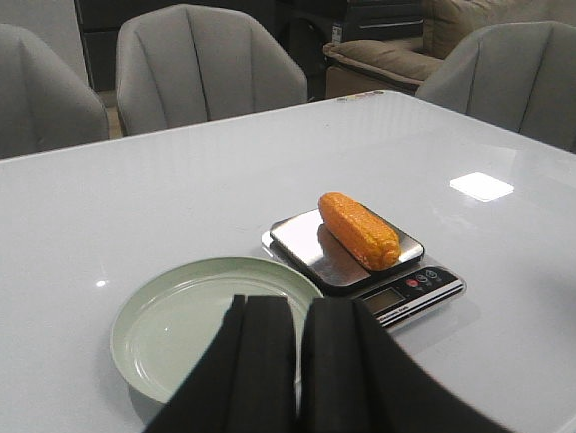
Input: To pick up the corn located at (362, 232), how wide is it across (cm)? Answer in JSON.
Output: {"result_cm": 4.6}
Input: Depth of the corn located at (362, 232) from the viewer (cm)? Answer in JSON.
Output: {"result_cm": 49.9}
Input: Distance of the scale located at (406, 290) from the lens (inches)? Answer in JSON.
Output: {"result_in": 19.7}
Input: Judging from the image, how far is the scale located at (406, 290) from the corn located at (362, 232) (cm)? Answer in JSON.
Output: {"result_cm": 7.5}
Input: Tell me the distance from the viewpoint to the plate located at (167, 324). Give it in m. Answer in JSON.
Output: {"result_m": 0.468}
